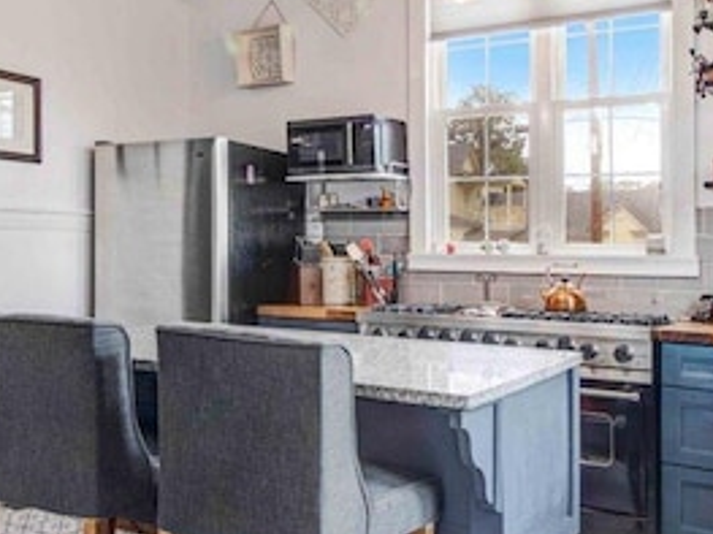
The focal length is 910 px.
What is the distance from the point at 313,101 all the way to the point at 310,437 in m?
3.44

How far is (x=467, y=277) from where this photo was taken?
4525mm

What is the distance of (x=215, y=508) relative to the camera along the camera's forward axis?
75.4 inches

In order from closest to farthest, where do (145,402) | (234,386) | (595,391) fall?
(234,386)
(145,402)
(595,391)

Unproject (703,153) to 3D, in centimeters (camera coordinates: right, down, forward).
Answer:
(149, -49, 400)

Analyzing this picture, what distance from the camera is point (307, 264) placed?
15.9ft

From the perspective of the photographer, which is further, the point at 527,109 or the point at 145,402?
the point at 527,109

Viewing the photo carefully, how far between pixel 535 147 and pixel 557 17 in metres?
0.62

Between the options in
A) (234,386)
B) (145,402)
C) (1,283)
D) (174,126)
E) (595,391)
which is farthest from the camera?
(174,126)

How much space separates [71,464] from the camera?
209cm

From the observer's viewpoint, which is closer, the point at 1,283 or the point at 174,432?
the point at 174,432

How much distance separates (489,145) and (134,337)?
2.39 metres

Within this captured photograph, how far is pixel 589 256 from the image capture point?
426 cm

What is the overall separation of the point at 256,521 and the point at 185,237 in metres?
2.67

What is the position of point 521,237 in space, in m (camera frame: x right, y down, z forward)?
(0.81, -0.15, 4.50)

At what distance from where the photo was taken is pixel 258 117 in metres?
5.20

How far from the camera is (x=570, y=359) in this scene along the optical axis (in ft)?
8.20

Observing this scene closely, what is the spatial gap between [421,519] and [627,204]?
2.58 m

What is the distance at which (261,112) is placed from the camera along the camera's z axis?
5.18 metres

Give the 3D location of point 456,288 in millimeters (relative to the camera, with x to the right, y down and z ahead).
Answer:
(493, 109, 4546)

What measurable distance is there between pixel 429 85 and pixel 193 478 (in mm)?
3153

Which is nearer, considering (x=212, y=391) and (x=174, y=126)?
(x=212, y=391)

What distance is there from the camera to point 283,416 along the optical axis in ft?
5.92
